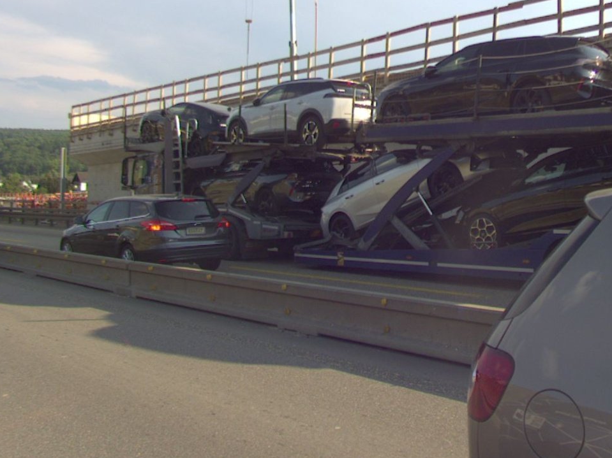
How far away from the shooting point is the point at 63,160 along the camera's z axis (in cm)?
4460

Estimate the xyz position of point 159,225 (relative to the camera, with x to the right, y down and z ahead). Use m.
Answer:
(-2.39, -0.08, 11.13)

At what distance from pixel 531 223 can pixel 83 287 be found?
1048 cm

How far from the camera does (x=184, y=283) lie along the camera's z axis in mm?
8873

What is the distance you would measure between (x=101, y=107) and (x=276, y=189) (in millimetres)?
24568

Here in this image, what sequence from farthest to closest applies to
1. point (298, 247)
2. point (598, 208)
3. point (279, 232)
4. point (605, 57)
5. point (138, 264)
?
point (298, 247) > point (279, 232) > point (138, 264) > point (605, 57) > point (598, 208)

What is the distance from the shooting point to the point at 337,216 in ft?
49.3

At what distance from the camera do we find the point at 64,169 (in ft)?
146

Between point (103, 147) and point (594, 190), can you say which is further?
point (103, 147)

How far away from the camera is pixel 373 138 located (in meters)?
13.7

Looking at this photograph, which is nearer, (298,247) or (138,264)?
(138,264)

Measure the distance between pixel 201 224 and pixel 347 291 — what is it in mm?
2880

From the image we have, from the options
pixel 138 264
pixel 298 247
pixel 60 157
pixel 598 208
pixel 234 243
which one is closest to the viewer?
pixel 598 208

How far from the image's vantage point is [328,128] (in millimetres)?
12681

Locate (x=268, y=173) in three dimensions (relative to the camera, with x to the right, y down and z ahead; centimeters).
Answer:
(-75, -113, 1358)

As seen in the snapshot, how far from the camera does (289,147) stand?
523 inches

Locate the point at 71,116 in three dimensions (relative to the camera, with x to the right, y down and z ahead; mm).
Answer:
(-13390, -6387, 38995)

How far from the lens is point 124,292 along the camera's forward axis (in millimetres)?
9977

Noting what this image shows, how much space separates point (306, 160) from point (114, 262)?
4.80 metres

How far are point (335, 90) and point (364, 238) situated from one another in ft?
9.92

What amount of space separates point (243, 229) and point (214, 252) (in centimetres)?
69

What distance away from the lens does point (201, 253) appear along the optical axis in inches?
433

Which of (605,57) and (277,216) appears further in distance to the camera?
(277,216)
